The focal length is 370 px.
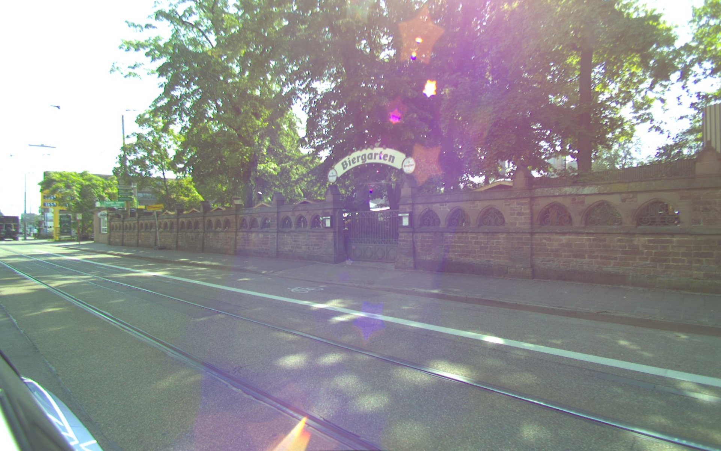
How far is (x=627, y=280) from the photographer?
7970 mm

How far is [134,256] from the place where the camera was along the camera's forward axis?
2259 centimetres

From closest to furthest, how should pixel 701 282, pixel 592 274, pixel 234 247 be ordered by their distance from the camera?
1. pixel 701 282
2. pixel 592 274
3. pixel 234 247

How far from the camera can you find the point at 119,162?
1141 inches

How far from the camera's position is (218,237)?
1992cm

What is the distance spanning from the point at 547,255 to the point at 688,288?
2.61m

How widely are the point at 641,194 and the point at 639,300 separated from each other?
2383mm

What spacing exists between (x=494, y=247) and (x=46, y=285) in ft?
40.6

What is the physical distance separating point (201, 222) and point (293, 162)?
8.51m

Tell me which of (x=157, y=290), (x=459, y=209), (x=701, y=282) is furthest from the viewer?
(x=459, y=209)

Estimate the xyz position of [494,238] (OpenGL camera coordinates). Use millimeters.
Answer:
(3711, -358, -9971)

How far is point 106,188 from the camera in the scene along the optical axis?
51171 mm

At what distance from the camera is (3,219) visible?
193 ft

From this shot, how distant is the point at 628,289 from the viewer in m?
7.66

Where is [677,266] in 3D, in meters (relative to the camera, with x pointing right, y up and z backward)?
(6.42, -0.81, -7.46)

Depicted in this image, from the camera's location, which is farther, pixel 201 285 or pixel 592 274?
pixel 201 285

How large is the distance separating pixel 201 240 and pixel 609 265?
19131 millimetres

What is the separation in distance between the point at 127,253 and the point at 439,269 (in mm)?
22701

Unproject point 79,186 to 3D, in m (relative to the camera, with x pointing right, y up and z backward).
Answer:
(-35.06, 4.70, -47.72)

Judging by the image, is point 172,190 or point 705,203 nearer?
point 705,203

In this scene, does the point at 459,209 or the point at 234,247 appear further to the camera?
the point at 234,247

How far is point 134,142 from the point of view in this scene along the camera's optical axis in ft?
97.7

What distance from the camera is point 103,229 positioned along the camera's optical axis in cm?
3887
